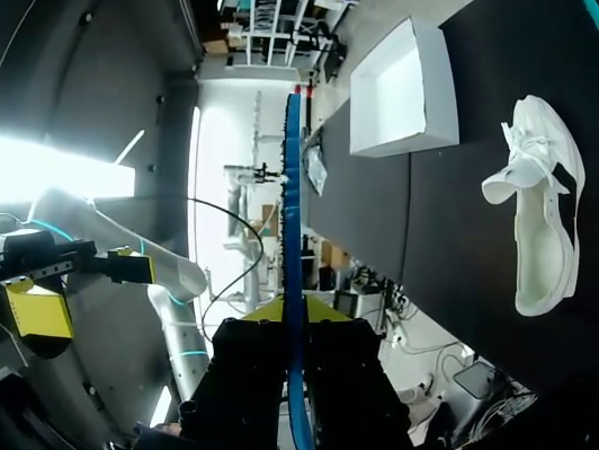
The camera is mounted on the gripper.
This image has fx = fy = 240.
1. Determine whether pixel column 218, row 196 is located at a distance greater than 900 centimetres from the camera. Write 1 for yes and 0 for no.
0
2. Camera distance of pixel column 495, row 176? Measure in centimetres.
17.9 centimetres
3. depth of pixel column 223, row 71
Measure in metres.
4.024 metres
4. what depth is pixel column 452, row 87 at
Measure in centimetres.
36.1 centimetres
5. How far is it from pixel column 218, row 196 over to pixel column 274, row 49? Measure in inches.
126.6 inches
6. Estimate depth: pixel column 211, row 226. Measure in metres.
4.484 metres
